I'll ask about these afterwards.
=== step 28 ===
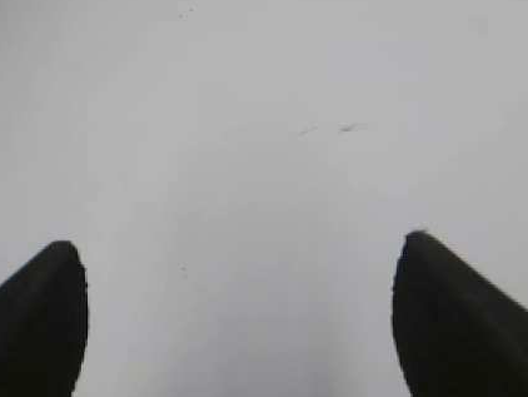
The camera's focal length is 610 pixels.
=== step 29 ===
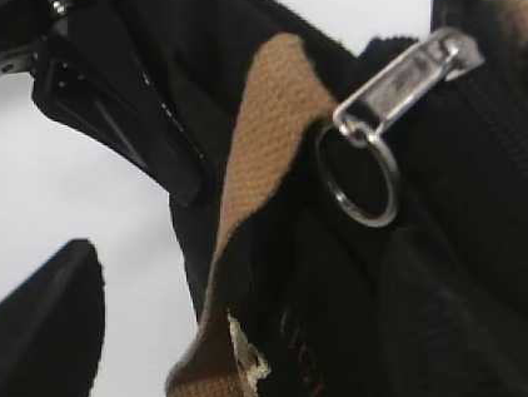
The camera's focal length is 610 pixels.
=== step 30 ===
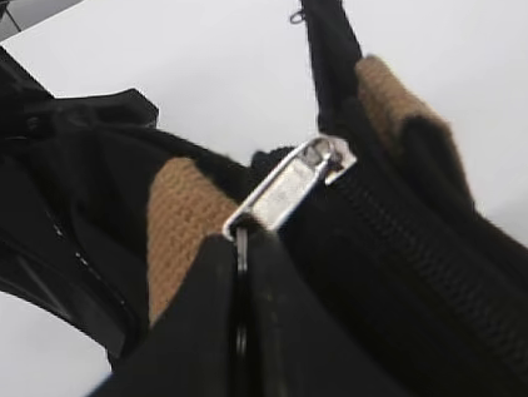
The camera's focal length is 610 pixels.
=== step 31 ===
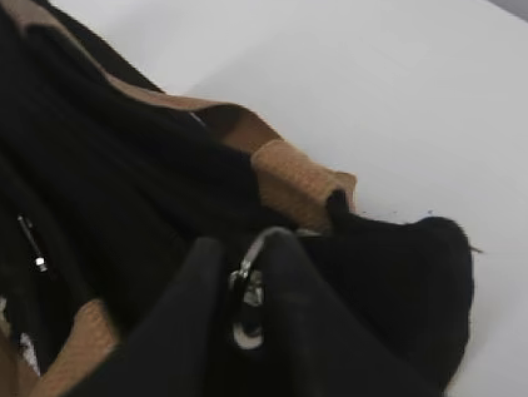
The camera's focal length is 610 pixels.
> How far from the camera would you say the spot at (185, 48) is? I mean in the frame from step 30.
507 mm, roughly.
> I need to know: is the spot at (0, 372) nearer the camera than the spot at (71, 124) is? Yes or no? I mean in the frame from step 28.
Yes.
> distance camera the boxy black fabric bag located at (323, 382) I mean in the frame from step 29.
163 mm from the camera.
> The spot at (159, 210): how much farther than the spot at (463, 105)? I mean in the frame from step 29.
By about 235 mm.
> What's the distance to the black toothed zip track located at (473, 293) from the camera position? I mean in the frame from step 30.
Around 99 mm.
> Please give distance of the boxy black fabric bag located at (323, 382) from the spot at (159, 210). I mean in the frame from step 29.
Estimated: 204 mm.
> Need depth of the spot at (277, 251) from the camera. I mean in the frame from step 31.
About 111 mm from the camera.
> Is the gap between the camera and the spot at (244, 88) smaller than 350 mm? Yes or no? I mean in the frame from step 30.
No.
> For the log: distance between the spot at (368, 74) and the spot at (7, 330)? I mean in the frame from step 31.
The distance is about 264 mm.
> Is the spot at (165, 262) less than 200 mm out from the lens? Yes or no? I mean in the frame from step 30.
Yes.
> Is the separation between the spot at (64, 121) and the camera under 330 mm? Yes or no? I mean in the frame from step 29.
Yes.
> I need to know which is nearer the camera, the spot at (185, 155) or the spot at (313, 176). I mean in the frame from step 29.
The spot at (313, 176) is in front.
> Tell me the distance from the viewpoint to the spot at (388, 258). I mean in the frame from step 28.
I'd say 350 mm.
